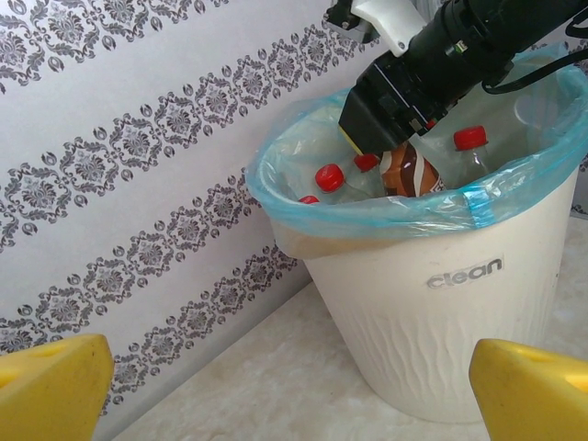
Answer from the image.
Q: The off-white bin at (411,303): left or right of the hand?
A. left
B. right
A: B. right
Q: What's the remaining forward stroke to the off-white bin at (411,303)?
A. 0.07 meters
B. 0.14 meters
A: B. 0.14 meters
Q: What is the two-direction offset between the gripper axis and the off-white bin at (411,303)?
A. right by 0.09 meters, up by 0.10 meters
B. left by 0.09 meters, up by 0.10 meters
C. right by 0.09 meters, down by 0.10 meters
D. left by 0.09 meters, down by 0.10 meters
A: C. right by 0.09 meters, down by 0.10 meters
